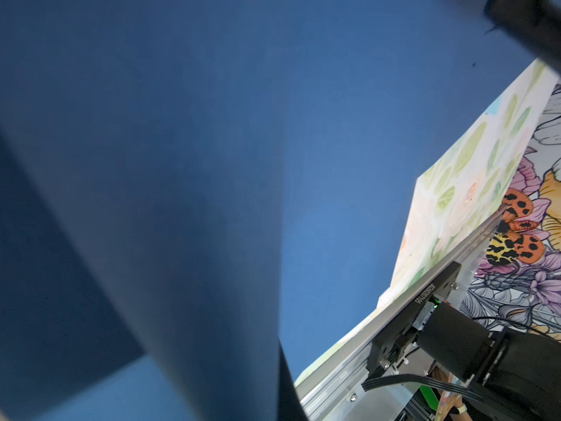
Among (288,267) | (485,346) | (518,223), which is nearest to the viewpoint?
(288,267)

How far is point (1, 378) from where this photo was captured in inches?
2.32

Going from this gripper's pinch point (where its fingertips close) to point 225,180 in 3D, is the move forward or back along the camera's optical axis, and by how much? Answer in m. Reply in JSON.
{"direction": "back", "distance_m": 0.021}

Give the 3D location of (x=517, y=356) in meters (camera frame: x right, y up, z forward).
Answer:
(0.224, -0.130, 0.244)

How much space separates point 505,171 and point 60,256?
1.581 ft

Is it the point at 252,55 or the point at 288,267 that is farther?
the point at 288,267

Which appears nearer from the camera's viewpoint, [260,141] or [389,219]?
[260,141]

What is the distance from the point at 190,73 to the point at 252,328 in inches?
4.20

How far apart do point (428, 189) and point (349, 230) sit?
0.102m

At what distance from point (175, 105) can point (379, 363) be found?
1.031ft

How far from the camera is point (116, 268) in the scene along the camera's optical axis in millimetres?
67

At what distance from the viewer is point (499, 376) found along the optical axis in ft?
0.801

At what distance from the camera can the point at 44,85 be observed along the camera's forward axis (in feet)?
0.143

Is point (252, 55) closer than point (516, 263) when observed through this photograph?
Yes

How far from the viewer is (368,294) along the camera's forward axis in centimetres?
20.0

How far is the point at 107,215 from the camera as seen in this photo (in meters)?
0.060

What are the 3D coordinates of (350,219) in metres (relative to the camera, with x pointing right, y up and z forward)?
(0.036, -0.004, 0.129)

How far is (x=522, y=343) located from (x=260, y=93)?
1.092ft

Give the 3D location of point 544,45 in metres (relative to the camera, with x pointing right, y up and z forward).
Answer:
(0.093, 0.055, 0.089)

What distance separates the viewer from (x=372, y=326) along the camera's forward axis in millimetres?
247

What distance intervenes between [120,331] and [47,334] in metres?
0.018

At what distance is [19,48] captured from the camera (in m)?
0.040

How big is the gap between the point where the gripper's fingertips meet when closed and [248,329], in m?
0.023

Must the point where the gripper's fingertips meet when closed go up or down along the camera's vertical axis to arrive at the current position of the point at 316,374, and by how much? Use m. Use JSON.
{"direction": "down", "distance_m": 0.079}

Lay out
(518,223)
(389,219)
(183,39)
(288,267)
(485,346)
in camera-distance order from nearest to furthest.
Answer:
(183,39), (288,267), (389,219), (485,346), (518,223)

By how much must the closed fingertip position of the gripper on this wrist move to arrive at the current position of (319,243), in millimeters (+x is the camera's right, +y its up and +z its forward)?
(26, 33, 24)

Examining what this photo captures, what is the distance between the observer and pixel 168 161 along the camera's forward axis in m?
0.064
